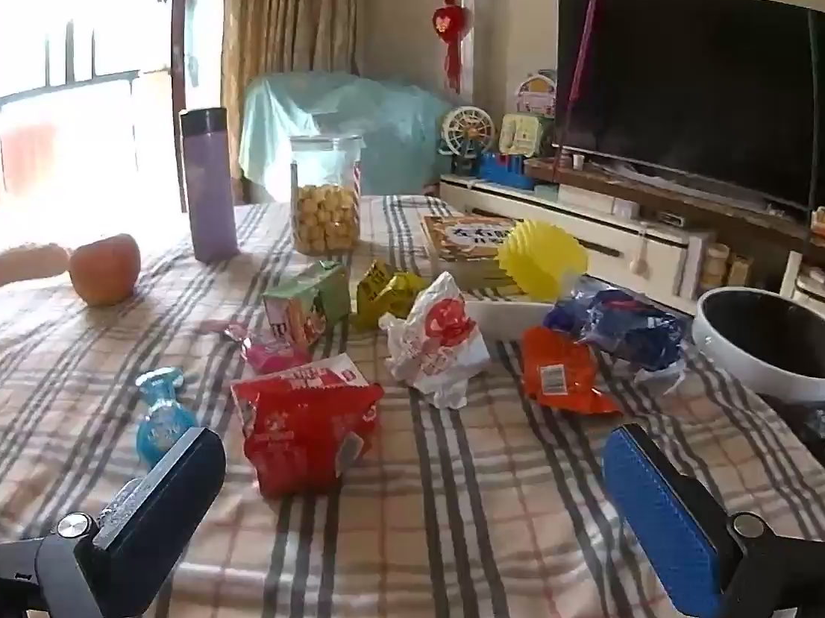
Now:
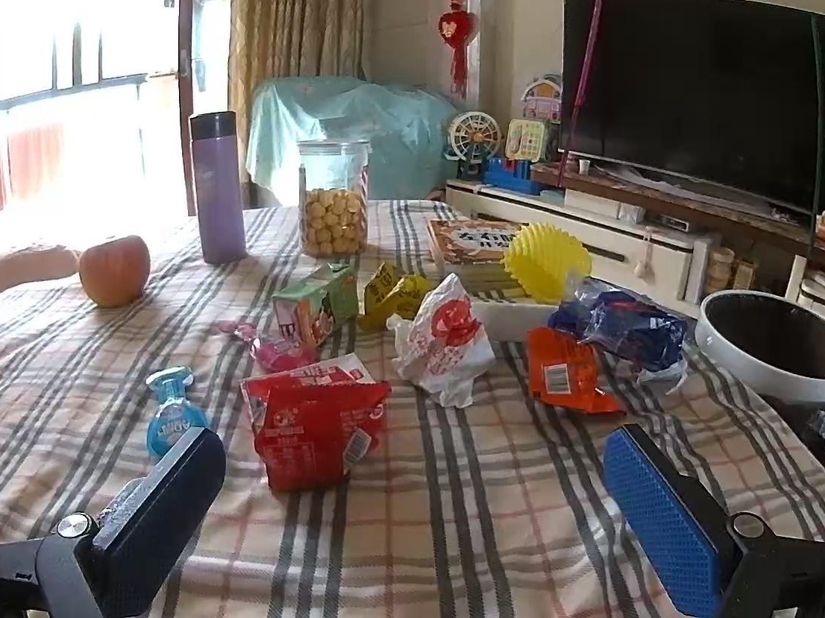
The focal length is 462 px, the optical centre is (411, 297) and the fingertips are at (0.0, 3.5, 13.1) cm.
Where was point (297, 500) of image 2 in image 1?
[289, 506]
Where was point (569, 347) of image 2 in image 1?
[566, 347]
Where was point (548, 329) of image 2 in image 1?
[545, 329]
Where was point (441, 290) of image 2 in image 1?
[435, 289]
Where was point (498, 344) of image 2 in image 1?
[493, 344]
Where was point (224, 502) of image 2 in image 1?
[216, 506]
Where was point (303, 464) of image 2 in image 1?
[294, 469]
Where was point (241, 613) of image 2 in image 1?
out of view
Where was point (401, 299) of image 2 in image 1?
[394, 297]
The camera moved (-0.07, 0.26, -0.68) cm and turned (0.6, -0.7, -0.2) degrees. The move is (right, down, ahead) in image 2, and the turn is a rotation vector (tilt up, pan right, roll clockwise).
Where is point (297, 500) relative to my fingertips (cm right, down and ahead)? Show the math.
In image 1: (289, 506)
Lens distortion: too large to triangulate
Depth ~ 23.3 cm
Right of the camera ~ -6.3 cm
Down from the camera ~ 11.3 cm
Offset = (right, down, depth) - fingertips = (-6.3, 11.3, 23.3) - (0.0, 3.5, 13.1) = (-6.3, 7.8, 10.2) cm
Is that point where the fingertips would close? no
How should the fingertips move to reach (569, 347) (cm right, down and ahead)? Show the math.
In image 1: (566, 347)
Lens distortion: small
Without the rotation = (566, 347) rotated by (-0.6, 0.7, 0.2) degrees = (572, 353)
Parallax in y = 353 - 347 = 6 px, too small to triangulate
Depth ~ 30.1 cm
Right of the camera ~ 10.8 cm
Down from the camera ~ 3.4 cm
Offset = (right, down, depth) - fingertips = (10.8, 3.4, 30.1) - (0.0, 3.5, 13.1) = (10.8, -0.1, 17.0) cm
Is that point where the fingertips would close? no
